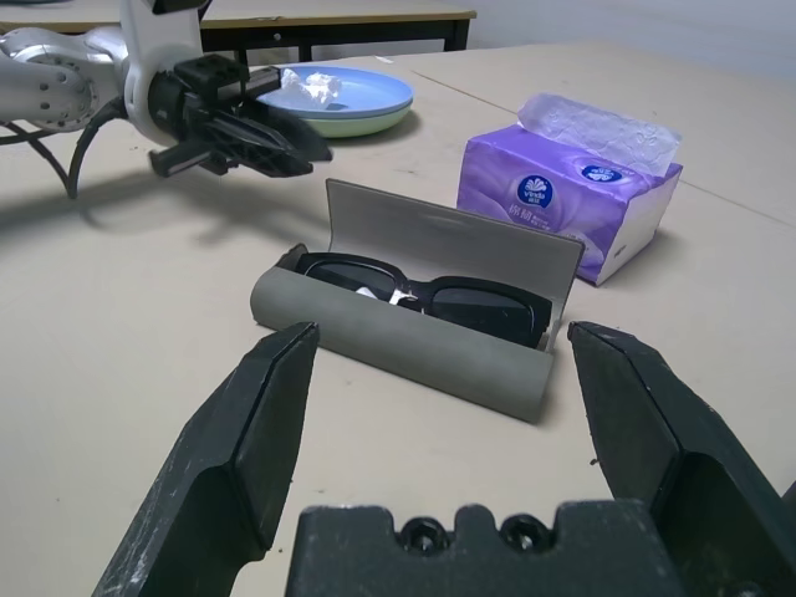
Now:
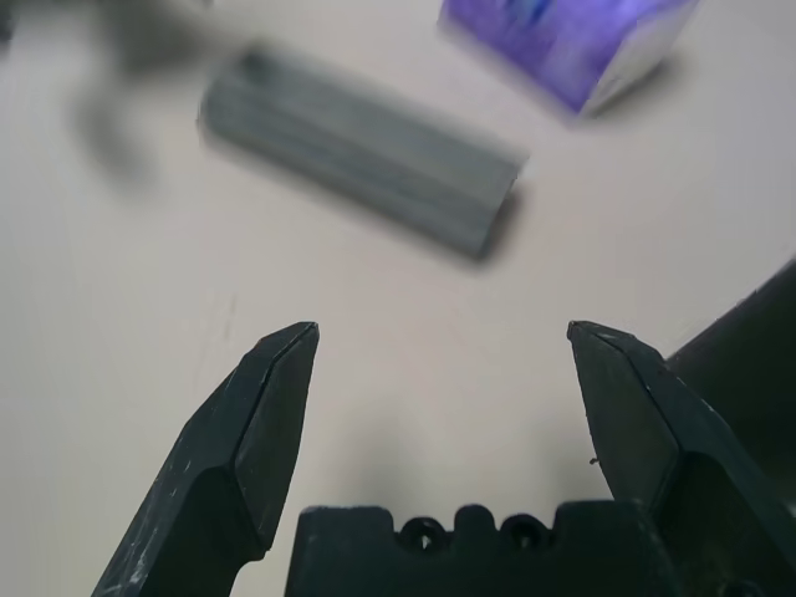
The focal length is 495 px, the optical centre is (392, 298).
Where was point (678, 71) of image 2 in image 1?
[671, 245]
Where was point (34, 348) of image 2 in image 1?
[62, 541]
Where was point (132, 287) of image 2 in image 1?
hidden
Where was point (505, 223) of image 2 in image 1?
[553, 381]
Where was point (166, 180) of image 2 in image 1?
[215, 359]
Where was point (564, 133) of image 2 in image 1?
[586, 299]
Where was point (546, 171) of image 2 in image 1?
hidden
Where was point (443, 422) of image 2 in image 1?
out of view
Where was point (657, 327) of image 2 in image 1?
hidden
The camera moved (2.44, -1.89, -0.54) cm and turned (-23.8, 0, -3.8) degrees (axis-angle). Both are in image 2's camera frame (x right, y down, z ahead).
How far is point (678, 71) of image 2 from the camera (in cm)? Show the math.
Same point in image 1: (671, 245)
Lens distortion: small
Without the rotation = (671, 245) rotated by (23.8, 0, 3.8) degrees = (720, 36)
Parallax in x = 720 - 678 = 42 px
Pixels from centre = 720 - 392 = 328 px
Depth = (focal length * move right - pixels from centre * move ahead) / parallax = (495 * 2.44 - 328 * (-0.54)) / 42 = (1207.8 - (-177.12)) / 42 = 1384.92 / 42 = 33.0 cm
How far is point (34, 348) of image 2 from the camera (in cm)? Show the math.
Same point in image 1: (62, 541)
Lens distortion: small
Without the rotation = (62, 541) rotated by (23.8, 0, 3.8) degrees = (86, 299)
Parallax in x = 86 - 34 = 52 px
Pixels from centre = 86 - 392 = -306 px
Depth = (focal length * move right - pixels from centre * move ahead) / parallax = (495 * 2.44 - (-306) * (-0.54)) / 52 = (1207.8 - 165.24) / 52 = 1042.56 / 52 = 20.0 cm
